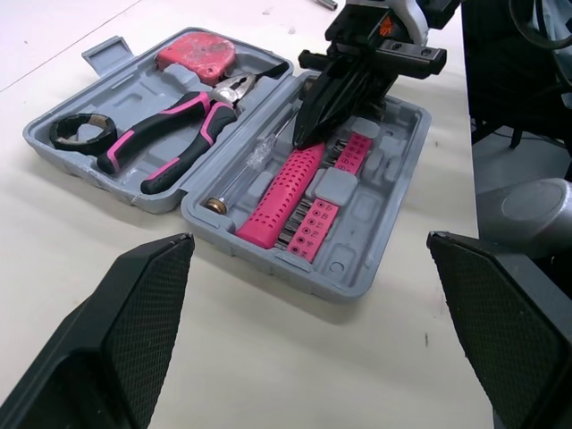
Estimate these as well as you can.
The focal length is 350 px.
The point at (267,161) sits 249 mm from the camera.
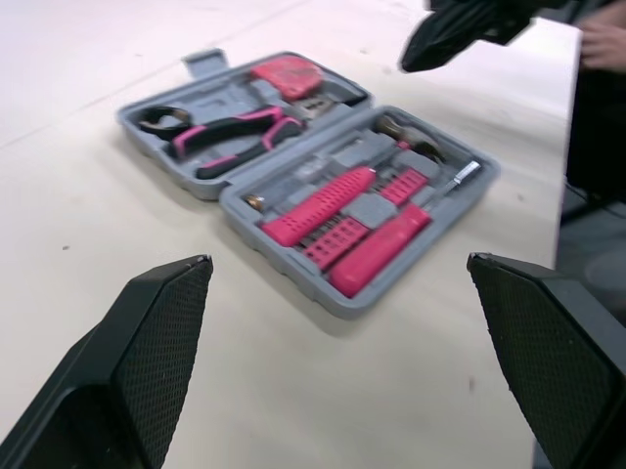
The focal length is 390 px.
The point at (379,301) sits 233 mm from the camera.
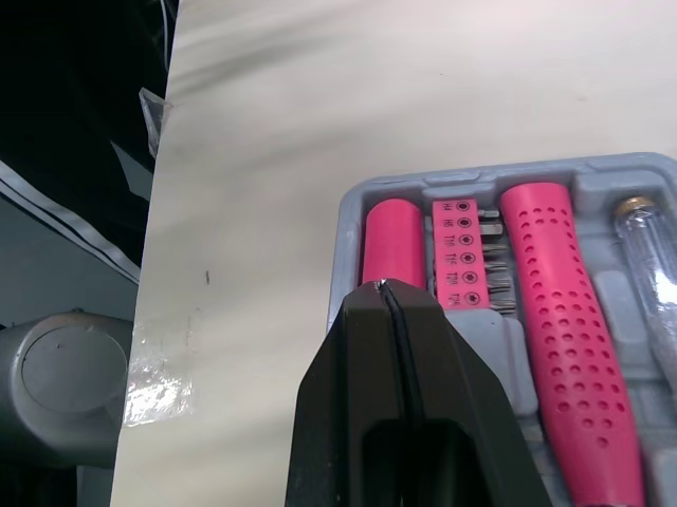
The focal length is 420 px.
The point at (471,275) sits 138 mm from the camera.
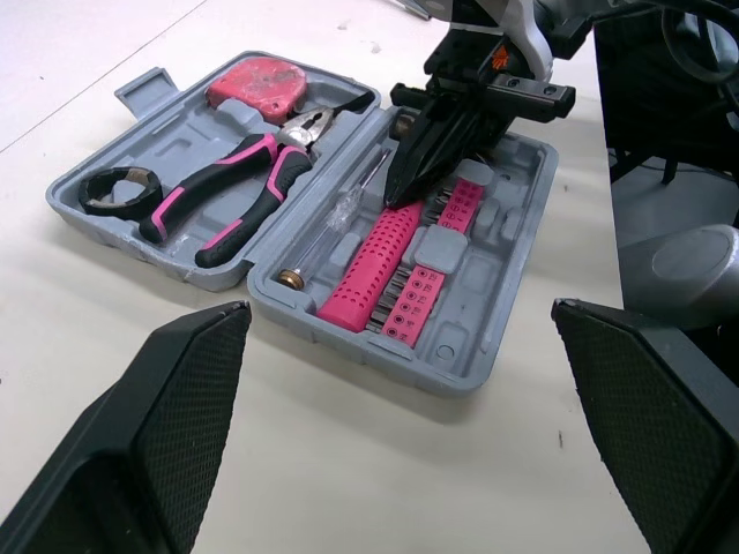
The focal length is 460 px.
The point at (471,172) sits 280 mm from the camera.
